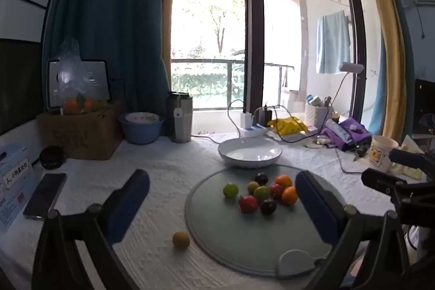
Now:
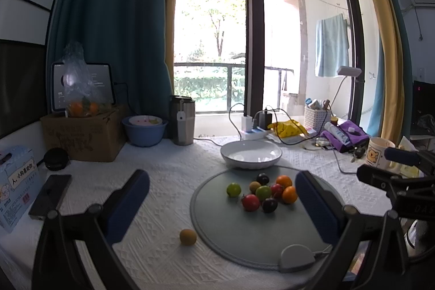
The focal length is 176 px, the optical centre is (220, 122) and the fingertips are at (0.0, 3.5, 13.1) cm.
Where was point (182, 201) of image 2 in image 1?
[177, 201]
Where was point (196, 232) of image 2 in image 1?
[190, 235]
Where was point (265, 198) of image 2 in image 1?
[264, 199]
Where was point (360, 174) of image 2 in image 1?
[365, 179]
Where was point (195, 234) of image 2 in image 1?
[188, 237]
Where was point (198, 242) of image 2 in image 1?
[192, 245]
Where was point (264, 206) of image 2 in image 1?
[262, 207]
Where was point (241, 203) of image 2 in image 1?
[239, 204]
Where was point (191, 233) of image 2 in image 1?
[185, 235]
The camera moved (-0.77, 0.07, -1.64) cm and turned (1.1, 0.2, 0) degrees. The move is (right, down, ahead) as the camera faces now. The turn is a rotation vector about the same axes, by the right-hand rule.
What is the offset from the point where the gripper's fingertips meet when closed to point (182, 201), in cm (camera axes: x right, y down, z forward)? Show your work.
Match in image 1: (177, 201)
Lens distortion: too large to triangulate
Depth ≈ 31.1 cm
Right of the camera ≈ -7.5 cm
Down from the camera ≈ 15.3 cm
Offset = (right, down, depth) - fingertips = (-7.5, 15.3, 31.1) - (0.0, 3.5, 13.1) = (-7.5, 11.8, 18.0) cm
Between the fingers? no
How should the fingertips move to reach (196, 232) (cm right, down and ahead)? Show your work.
Match in image 1: (190, 235)
Lens distortion: too large to triangulate
Depth ≈ 23.7 cm
Right of the camera ≈ -3.8 cm
Down from the camera ≈ 17.4 cm
Offset = (right, down, depth) - fingertips = (-3.8, 17.4, 23.7) - (0.0, 3.5, 13.1) = (-3.8, 13.9, 10.6) cm
Between the fingers? no
